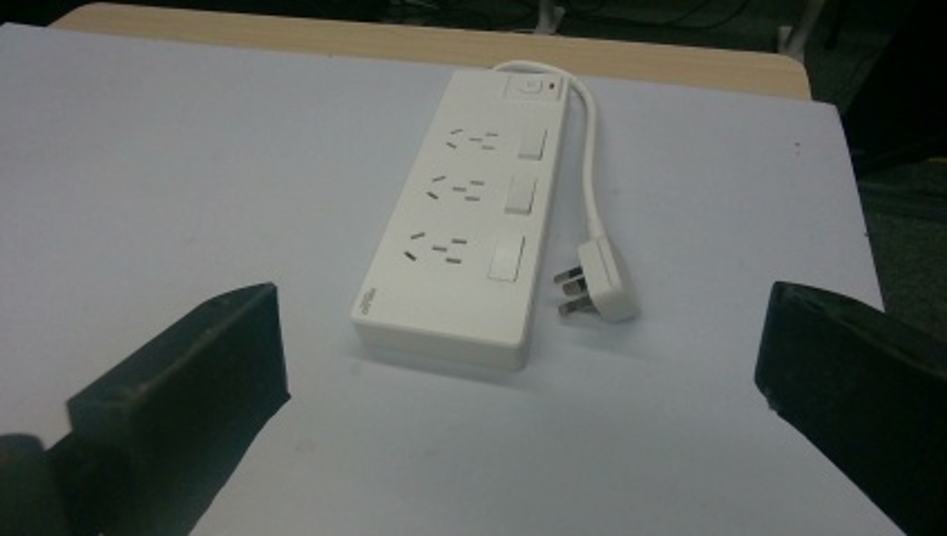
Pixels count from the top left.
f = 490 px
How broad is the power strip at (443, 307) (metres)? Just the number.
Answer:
0.084
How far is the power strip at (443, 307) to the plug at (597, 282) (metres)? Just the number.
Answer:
0.073
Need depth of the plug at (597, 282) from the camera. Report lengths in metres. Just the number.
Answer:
0.226
